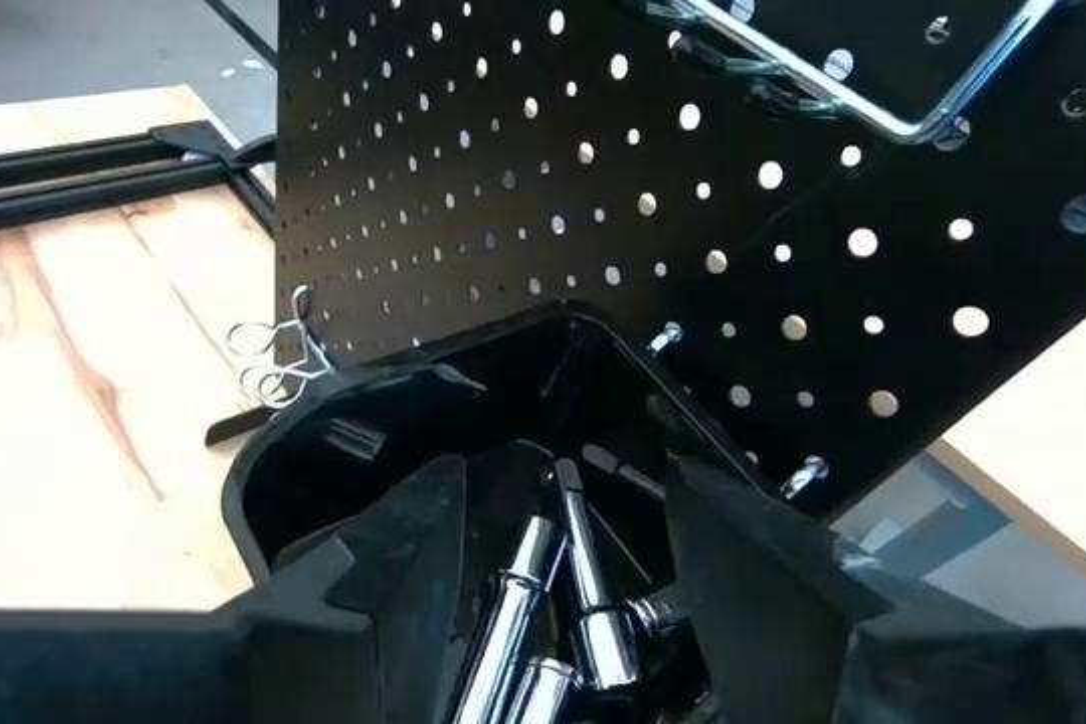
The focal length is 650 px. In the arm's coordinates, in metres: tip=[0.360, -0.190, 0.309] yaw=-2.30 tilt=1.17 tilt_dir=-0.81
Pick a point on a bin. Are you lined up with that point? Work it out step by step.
Bin: pixel (334, 473)
Spot straight below the gripper: below the image
Error right in the image ~ -0.044 m
Error up in the image ~ 0.027 m
Image right, in the arm's axes = (cos(yaw), sin(yaw)) = (cos(-2.30), sin(-2.30)) = (-0.666, -0.746)
Image up, in the arm's axes = (-sin(yaw), cos(yaw)) = (0.746, -0.666)
Move = error right * image right + error up * image up = -0.044 * (-0.666, -0.746) + 0.027 * (0.746, -0.666) = (0.049, 0.015) m
Target = tip + move = (0.360, -0.190) + (0.049, 0.015) = (0.409, -0.175) m
Length of the move = sqrt(0.049**2 + 0.015**2) = 0.051 m
Lined up (within 0.02 m)? 0.051 >= 0.02, so no
